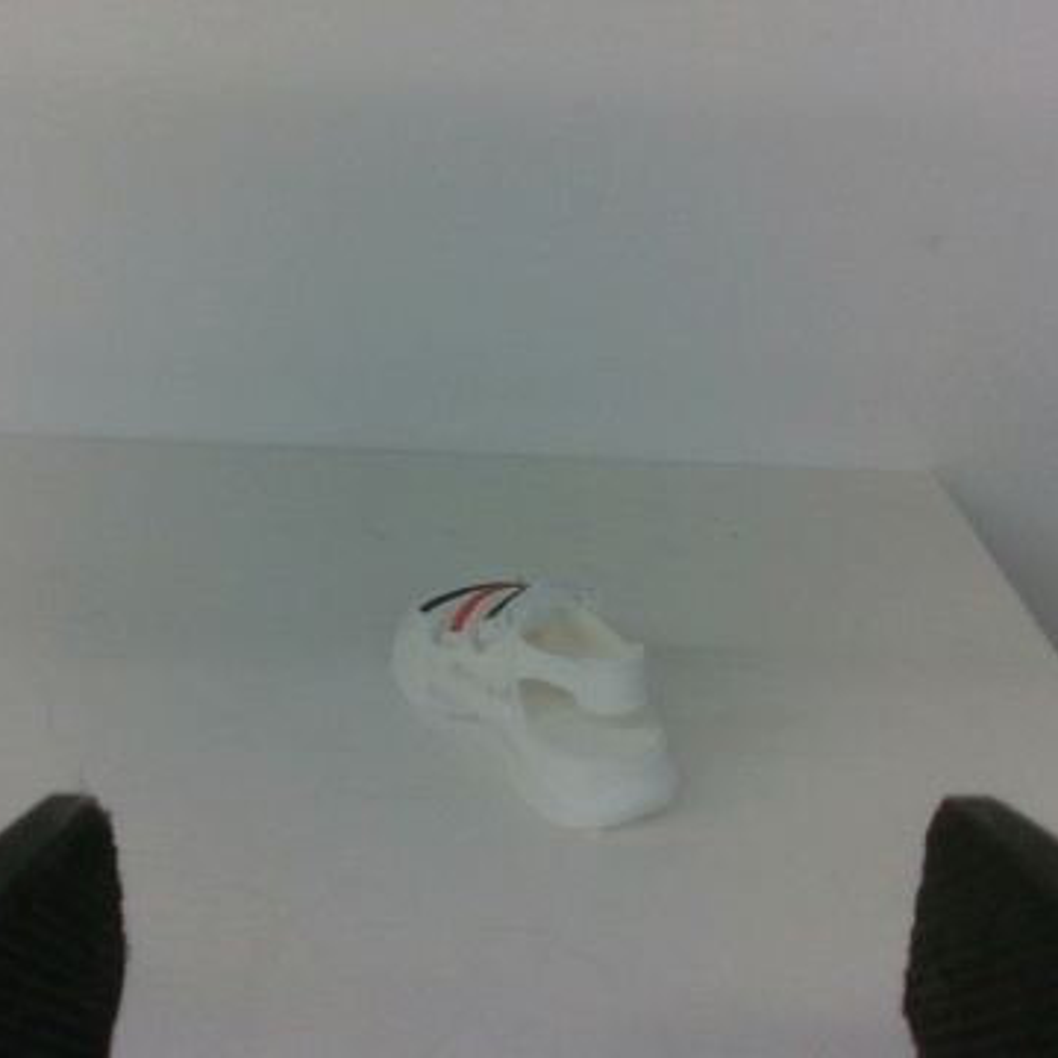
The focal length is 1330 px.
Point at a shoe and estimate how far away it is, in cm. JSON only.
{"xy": [527, 700], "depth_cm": 41.1}
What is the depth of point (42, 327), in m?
0.636
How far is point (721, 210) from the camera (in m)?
0.603
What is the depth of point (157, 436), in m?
0.659
